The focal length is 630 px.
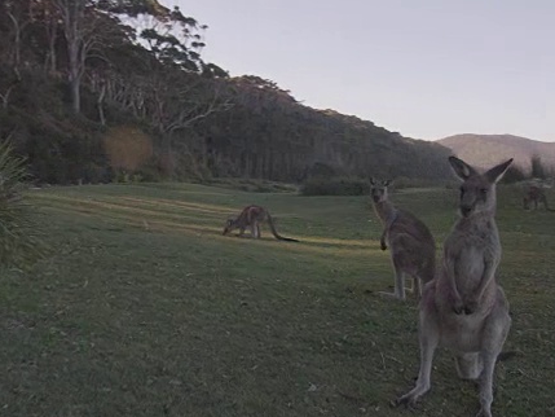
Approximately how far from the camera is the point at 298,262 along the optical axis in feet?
32.5

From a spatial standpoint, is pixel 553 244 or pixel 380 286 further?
pixel 553 244

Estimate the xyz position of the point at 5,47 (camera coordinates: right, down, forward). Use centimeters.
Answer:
(-1865, -1105, 4270)

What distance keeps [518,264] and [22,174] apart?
26.4 feet

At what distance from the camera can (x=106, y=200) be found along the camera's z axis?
1893 cm

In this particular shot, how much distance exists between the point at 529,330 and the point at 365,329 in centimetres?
168

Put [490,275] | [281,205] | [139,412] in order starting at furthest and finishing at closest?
[281,205] > [490,275] > [139,412]

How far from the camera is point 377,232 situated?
17.1 metres

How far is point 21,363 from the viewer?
13.0ft

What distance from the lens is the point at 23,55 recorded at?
45.6 meters

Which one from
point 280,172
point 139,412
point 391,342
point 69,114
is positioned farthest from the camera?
point 280,172

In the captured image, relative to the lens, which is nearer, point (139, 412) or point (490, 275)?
point (139, 412)

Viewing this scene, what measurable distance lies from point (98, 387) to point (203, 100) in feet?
165

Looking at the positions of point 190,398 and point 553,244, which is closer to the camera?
point 190,398

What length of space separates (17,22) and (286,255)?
3639 cm

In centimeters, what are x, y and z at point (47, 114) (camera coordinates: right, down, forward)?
(-1312, -534, 3557)

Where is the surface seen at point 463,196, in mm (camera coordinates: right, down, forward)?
(1353, -90, 4649)

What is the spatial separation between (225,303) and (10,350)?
8.28 feet

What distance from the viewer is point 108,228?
10.7 meters

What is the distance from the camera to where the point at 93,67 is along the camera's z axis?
49742 millimetres

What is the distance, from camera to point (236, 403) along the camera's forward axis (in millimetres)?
3972

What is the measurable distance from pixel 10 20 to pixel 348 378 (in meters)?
46.8

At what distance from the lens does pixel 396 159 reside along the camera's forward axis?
74.7 metres
